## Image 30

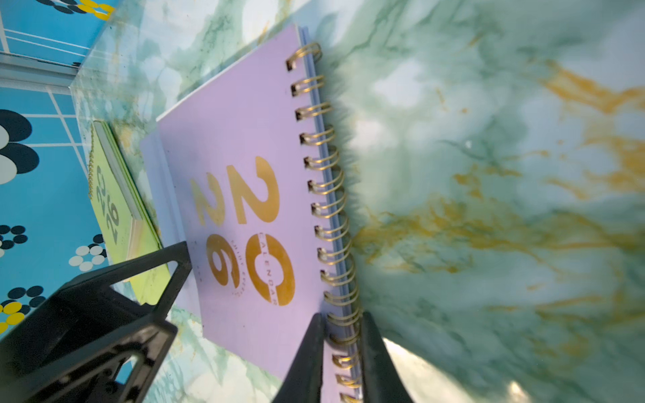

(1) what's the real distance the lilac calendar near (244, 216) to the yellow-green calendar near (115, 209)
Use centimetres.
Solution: 27.0
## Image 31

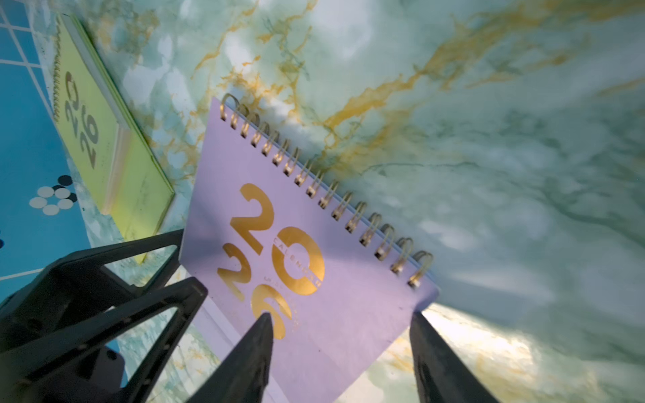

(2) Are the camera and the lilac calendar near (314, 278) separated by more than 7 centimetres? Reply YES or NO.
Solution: YES
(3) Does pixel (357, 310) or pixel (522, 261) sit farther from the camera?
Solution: pixel (357, 310)
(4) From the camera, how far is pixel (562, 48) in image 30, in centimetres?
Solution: 5.4
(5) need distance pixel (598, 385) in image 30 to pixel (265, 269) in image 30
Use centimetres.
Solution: 12.0
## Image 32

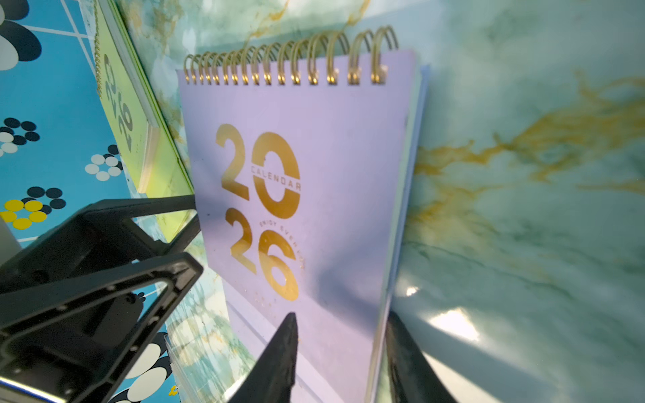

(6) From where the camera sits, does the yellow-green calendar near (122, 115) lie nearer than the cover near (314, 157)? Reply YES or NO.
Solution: NO
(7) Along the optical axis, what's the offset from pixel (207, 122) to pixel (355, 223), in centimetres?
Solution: -4.8
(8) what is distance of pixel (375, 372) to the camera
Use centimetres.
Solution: 9.7
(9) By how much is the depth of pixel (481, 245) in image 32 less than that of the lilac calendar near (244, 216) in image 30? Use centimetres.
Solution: 5.0
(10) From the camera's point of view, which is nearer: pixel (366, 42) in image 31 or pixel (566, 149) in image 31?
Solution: pixel (566, 149) in image 31
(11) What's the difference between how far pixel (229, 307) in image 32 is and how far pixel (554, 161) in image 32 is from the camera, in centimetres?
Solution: 15.3
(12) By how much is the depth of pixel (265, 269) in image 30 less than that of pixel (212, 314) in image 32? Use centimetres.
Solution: 14.6
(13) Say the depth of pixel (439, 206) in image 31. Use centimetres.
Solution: 9.4
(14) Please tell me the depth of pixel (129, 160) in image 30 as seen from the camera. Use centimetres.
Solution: 24.7
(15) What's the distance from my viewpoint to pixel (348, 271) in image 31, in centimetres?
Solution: 10.9
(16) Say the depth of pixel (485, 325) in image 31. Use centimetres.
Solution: 9.4
